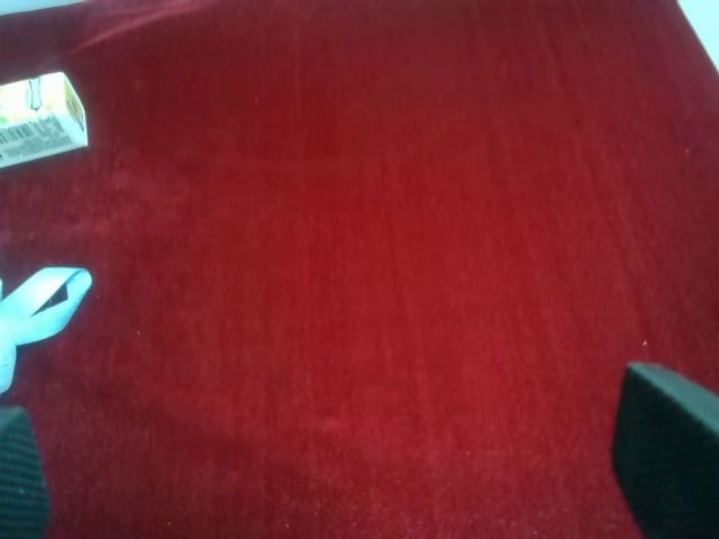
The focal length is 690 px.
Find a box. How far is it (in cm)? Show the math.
Position in the image: (43, 124)
Edge pixels: (28, 80), (46, 155)
Size in pixels = sqrt((46 - 28)^2 + (155 - 80)^2) = 77 px
Physical size: about 5.1 cm
Distance = focal length * physical size / size in pixels = 690 * 5.1 / 77 = 45.7 cm
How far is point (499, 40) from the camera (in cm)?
52.0
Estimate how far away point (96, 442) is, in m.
0.375
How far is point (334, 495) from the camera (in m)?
0.353
